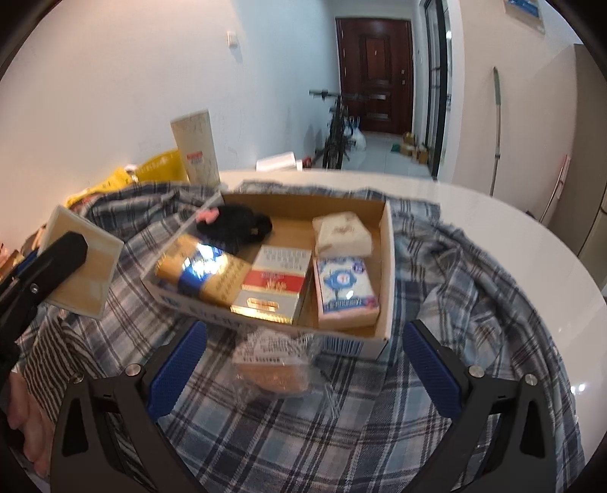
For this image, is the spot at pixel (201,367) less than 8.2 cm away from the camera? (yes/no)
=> no
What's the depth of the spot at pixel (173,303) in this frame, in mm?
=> 202 mm
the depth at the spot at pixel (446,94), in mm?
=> 1522 mm
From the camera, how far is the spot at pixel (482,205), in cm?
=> 34.3 cm
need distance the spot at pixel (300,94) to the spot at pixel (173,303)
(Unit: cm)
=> 224.0 cm
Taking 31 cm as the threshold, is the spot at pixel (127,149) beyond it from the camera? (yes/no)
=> yes
